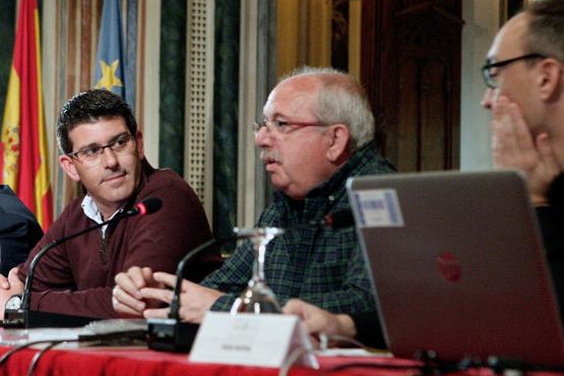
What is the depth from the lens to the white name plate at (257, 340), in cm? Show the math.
Opposite edges: (194, 340), (312, 346)
Physical span across the view ~ 19.7 cm
Span in the image = sqrt((312 - 194)**2 + (346 - 340)**2) = 118 px
Focal length ~ 1080 px
Depth = focal length * physical span / span in the image = 1080 * 19.7 / 118 = 180.3 cm
